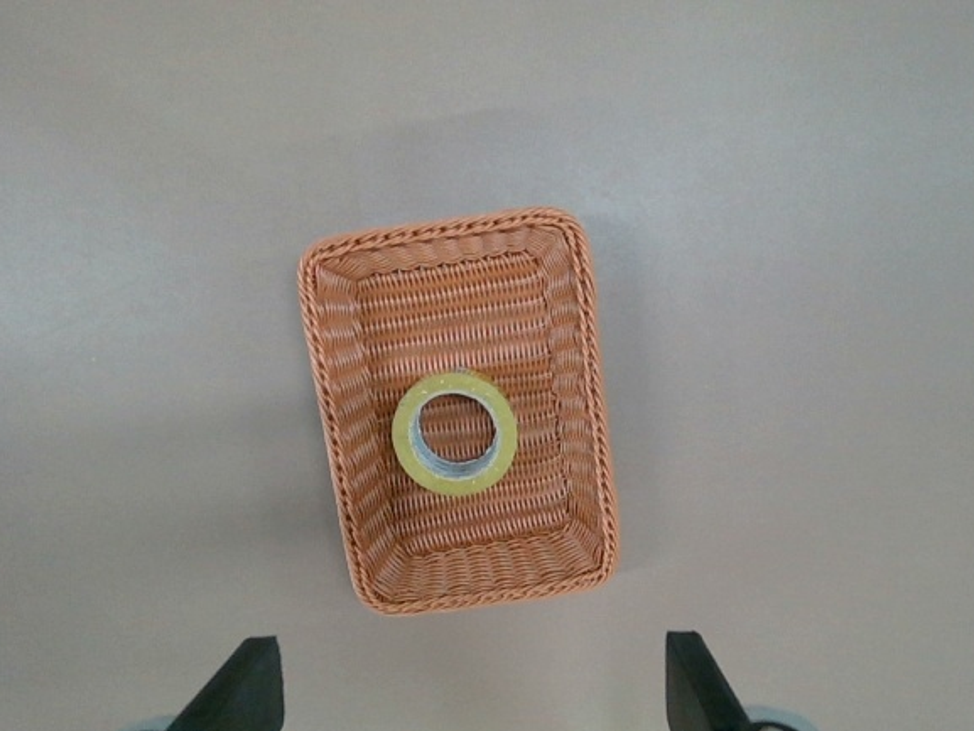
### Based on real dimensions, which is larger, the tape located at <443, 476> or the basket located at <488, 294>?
the basket

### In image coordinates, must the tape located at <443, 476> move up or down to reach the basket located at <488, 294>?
up

